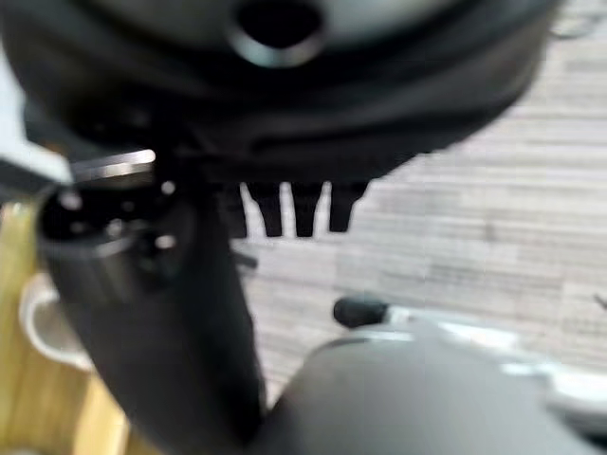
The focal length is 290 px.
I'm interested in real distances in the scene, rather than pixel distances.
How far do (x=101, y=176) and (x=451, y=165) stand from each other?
2.112 ft

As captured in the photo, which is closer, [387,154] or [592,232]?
[387,154]

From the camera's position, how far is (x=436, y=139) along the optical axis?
65mm

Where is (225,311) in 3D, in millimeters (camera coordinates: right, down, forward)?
(-23, 22, 87)

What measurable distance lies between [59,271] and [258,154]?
2.01 inches

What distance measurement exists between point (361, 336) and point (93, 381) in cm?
45.8

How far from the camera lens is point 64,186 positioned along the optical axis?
6.6cm

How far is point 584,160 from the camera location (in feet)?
1.700

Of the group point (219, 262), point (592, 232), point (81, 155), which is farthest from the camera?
point (592, 232)

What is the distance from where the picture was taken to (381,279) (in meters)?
0.588

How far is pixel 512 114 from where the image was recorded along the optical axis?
0.568m

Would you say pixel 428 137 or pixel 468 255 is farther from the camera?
pixel 468 255

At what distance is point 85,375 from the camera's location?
1.411ft

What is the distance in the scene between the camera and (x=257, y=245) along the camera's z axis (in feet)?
2.272

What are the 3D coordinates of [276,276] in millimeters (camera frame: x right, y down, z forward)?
(-60, 90, 663)

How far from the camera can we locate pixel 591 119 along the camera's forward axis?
0.525 metres

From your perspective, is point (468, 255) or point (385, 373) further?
point (468, 255)

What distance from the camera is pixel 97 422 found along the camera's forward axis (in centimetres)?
39.5

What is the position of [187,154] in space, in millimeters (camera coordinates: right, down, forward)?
(-26, -19, 65)

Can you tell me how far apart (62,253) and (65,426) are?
551 mm

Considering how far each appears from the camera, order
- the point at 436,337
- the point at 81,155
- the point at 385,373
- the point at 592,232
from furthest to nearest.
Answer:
the point at 592,232
the point at 436,337
the point at 385,373
the point at 81,155

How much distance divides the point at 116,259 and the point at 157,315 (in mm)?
18

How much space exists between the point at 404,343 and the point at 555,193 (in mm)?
595
